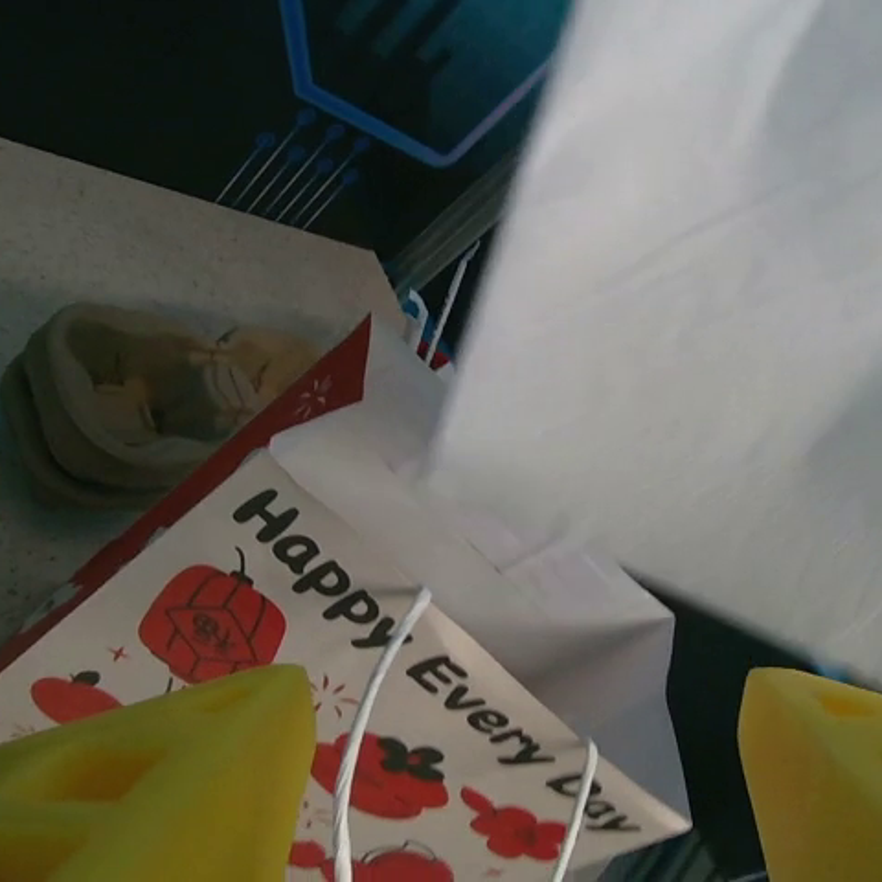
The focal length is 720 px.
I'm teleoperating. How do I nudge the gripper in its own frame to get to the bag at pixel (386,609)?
Left: 4.3 cm, then down: 7.4 cm, then forward: 10.5 cm.
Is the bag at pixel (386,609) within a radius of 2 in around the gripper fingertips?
No.
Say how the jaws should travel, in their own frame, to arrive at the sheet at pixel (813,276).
Right: 4.8 cm, then up: 4.3 cm, then forward: 5.2 cm.
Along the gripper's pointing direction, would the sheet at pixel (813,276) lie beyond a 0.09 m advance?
No.
